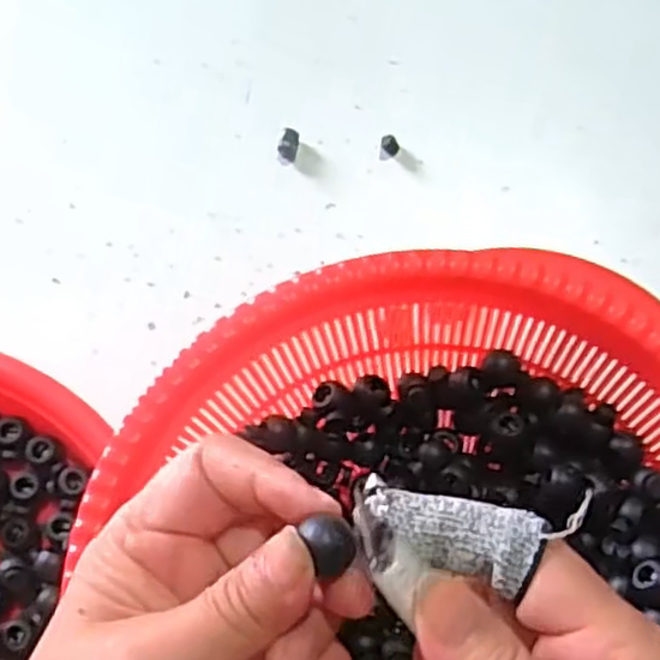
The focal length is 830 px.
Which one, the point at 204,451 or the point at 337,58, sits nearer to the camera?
the point at 204,451

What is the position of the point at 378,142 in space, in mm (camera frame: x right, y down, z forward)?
(24, -85, 404)

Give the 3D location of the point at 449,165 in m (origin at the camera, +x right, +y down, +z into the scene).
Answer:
(0.057, -0.075, 0.400)

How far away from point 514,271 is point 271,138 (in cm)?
16.8

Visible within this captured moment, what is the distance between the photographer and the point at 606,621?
0.607 feet

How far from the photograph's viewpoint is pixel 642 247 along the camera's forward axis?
0.38m

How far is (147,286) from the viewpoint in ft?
1.29

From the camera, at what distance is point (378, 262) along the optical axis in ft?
0.95

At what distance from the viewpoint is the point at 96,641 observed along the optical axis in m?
0.20

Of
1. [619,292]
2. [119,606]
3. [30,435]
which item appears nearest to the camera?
[119,606]

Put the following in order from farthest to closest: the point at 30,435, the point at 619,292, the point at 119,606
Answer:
the point at 30,435
the point at 619,292
the point at 119,606

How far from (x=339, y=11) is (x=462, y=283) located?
198 millimetres

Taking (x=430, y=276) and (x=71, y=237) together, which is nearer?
(x=430, y=276)

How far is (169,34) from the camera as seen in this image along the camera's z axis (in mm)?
432

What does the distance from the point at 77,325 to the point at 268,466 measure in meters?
0.20

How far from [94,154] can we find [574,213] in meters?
0.23

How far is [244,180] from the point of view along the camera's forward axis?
15.94 inches

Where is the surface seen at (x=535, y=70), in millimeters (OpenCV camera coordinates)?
(100, -122, 415)

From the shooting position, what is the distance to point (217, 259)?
39.5 centimetres

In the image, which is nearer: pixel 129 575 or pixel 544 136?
pixel 129 575

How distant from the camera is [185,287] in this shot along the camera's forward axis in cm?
39.2

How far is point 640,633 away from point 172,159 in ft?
1.01

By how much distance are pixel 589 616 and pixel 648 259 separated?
0.23 m
